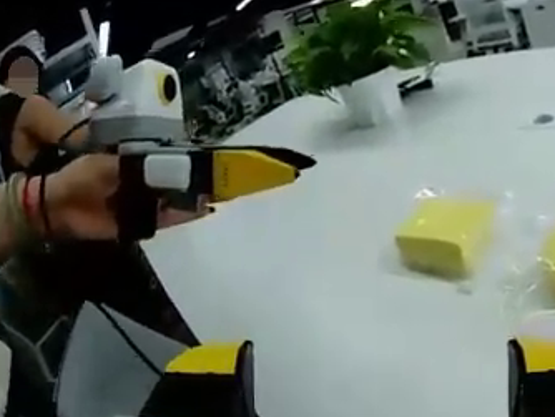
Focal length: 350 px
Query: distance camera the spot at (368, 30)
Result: around 718 millimetres
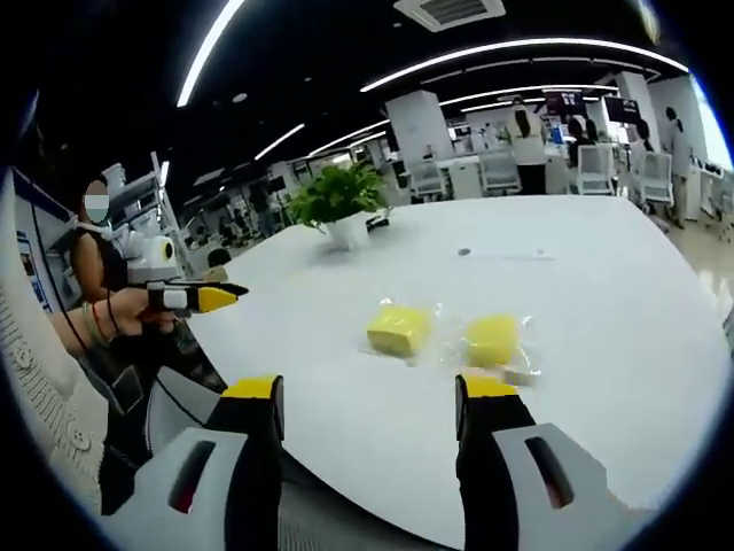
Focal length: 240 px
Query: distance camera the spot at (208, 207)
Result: around 4733 millimetres
